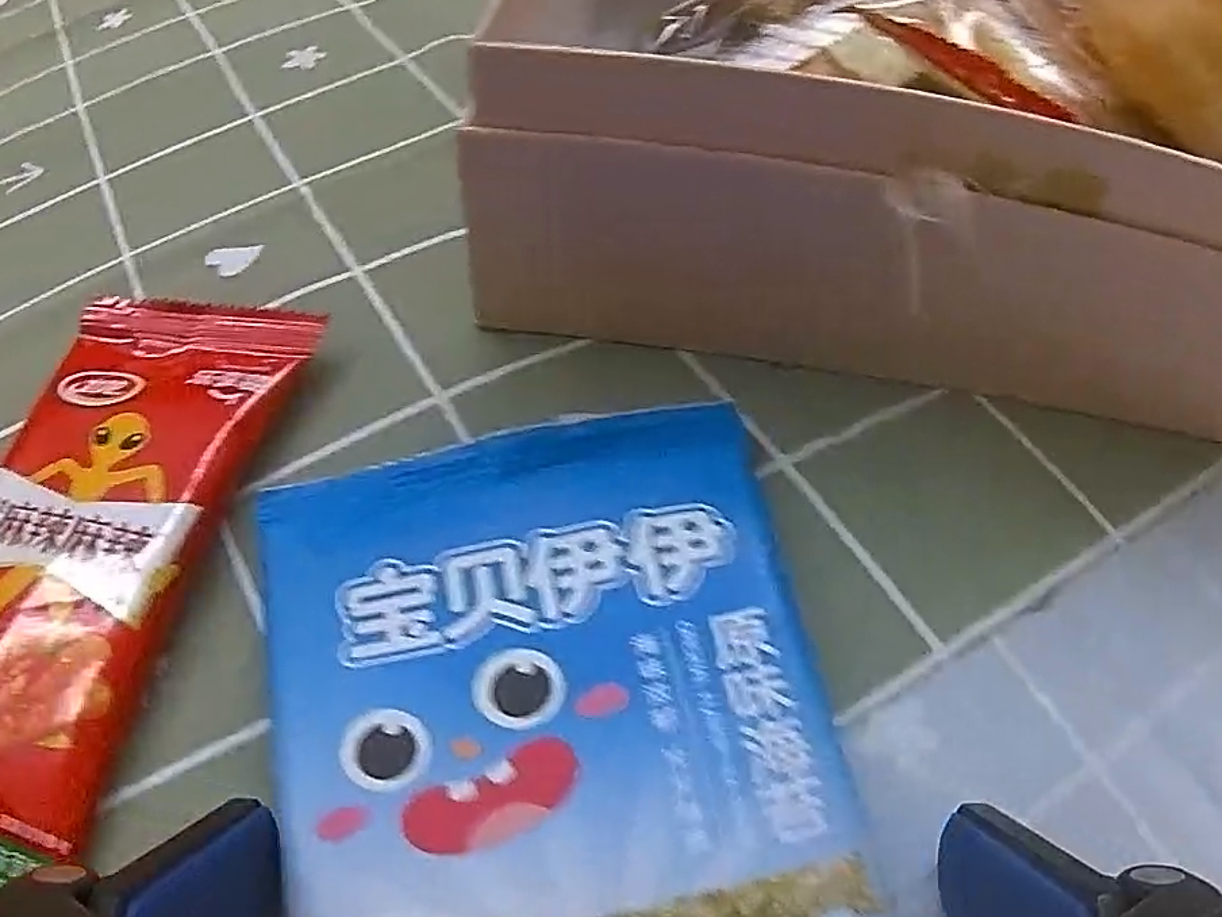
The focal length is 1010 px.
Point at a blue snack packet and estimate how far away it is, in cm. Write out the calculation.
Location: (568, 810)
Endpoints: (281, 819), (837, 747)
Size in pixels = sqrt((837 - 281)^2 + (819 - 747)^2) = 561 px
Actual size: about 7.6 cm
Depth = focal length * actual size / size in pixels = 1010 * 7.6 / 561 = 13.7 cm
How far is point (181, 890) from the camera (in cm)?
10.4
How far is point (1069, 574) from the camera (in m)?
0.181
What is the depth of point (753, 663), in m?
0.140
